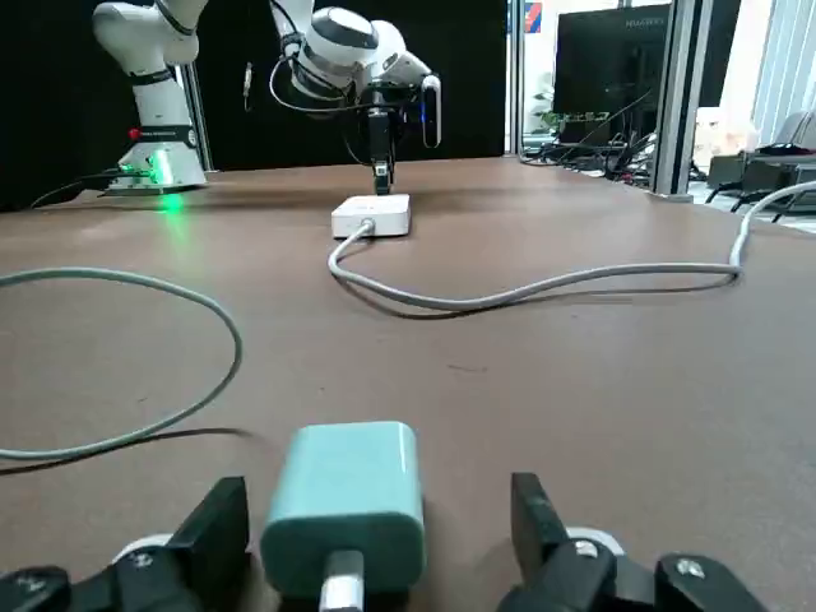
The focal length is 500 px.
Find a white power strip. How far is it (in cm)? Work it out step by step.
Position in the image: (389, 211)
Endpoints: (331, 217), (409, 214)
Size in pixels = √((409 - 331)² + (217 - 214)²) = 78 px
Real size ≈ 8.7 cm
Depth = focal length × real size / size in pixels = 500 × 8.7 / 78 = 55.8 cm
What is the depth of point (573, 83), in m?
1.684
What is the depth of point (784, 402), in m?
0.208
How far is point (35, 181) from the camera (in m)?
1.018
